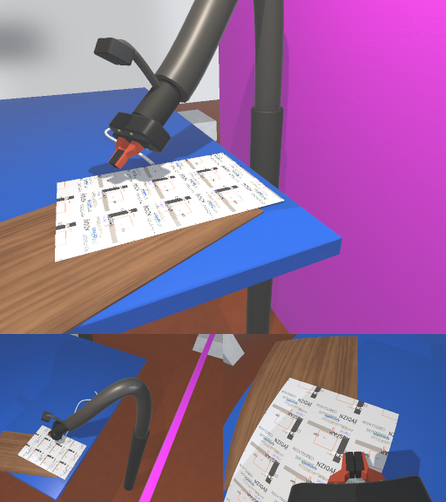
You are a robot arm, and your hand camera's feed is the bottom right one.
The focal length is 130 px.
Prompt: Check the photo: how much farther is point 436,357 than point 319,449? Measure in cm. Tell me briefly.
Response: by 5.4 cm

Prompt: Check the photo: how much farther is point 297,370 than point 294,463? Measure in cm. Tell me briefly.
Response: by 7.1 cm

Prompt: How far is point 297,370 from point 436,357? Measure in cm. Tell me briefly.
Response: roughly 33.1 cm

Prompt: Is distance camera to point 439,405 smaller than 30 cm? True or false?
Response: True.

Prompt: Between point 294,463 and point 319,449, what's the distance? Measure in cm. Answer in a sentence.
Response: I get 4.2 cm.

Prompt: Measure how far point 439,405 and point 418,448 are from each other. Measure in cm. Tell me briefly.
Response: About 9.8 cm apart.

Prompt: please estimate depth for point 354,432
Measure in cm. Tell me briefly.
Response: Roughly 19.1 cm.

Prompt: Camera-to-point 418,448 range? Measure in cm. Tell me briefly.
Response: Maybe 17.0 cm.

